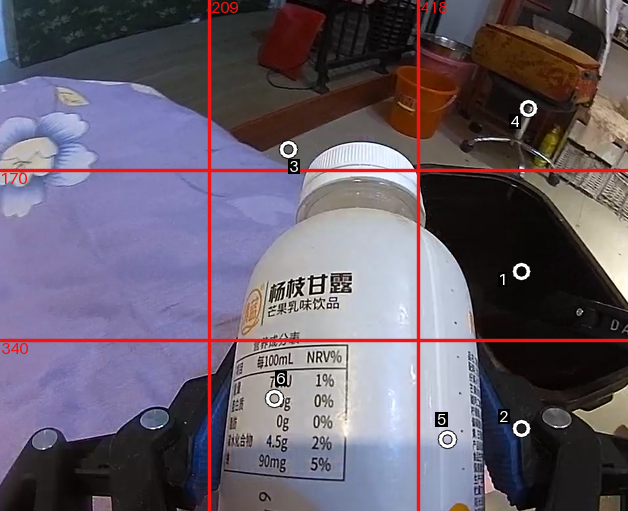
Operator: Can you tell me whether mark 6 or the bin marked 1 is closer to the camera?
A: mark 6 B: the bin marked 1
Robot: A
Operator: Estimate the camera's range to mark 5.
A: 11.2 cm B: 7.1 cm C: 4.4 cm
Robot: B
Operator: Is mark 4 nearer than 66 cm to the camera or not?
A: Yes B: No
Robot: B
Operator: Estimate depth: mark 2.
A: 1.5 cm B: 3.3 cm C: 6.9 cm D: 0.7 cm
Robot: C
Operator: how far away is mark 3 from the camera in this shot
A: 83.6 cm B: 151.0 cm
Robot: B
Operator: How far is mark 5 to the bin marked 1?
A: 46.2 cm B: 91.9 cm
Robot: A
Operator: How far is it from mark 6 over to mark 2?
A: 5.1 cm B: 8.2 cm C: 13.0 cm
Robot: A
